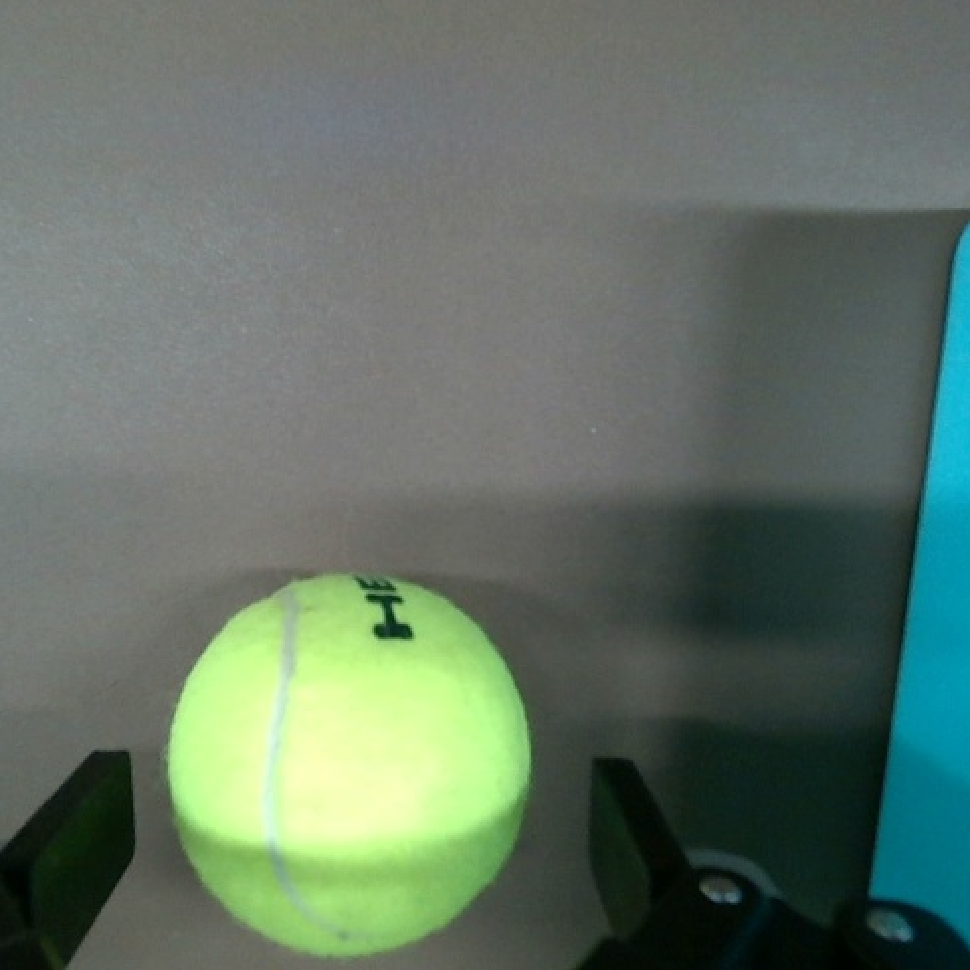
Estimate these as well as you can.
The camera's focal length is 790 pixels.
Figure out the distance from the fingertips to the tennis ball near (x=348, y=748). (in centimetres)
The fingertips are 5.1 centimetres from the tennis ball near (x=348, y=748).
